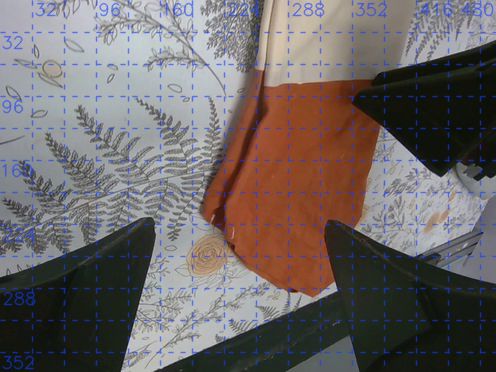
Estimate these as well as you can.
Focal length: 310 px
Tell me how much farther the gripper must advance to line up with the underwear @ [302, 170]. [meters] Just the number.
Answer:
0.088
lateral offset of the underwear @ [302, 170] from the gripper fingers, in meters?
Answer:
0.050 to the right
